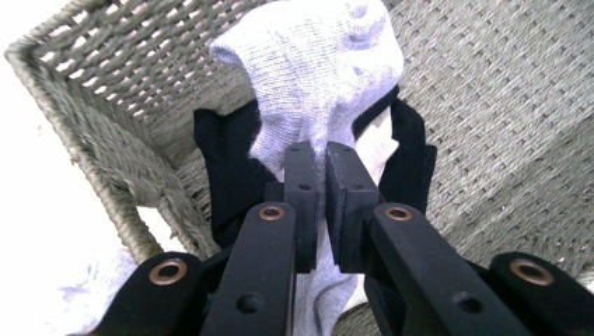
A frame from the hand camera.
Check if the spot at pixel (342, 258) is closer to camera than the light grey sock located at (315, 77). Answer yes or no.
yes
